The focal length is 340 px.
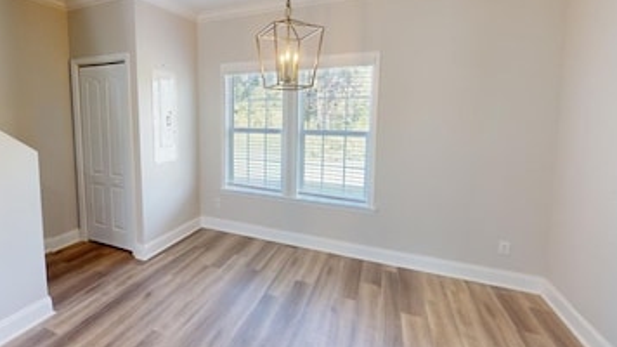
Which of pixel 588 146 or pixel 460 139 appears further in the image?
pixel 460 139

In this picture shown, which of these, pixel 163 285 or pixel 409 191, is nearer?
pixel 163 285

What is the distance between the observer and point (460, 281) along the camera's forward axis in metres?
3.47

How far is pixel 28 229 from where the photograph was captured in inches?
84.6

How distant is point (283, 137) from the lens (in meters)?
3.87

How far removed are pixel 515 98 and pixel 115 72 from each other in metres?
3.67

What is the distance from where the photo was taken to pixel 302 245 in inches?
156

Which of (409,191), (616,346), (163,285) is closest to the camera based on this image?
(616,346)

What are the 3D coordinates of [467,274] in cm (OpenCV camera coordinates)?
(132, 87, 352)

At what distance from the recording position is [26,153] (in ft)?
6.78

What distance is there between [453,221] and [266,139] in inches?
80.3

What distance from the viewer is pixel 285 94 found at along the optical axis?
12.4ft

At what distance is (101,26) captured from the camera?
306 cm

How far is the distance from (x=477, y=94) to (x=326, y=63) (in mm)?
1372

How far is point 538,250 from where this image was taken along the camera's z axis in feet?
10.9

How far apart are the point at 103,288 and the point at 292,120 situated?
2459 mm

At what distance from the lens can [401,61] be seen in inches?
133

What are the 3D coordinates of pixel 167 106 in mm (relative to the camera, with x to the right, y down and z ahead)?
(-1629, -756, 3508)

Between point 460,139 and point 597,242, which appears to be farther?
point 460,139

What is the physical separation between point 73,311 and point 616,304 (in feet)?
11.7

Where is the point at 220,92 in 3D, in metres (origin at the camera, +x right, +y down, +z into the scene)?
(-1.13, -0.99, 3.92)

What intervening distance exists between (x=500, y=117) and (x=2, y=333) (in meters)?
4.09

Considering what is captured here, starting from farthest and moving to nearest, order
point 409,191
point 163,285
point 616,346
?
point 409,191
point 163,285
point 616,346
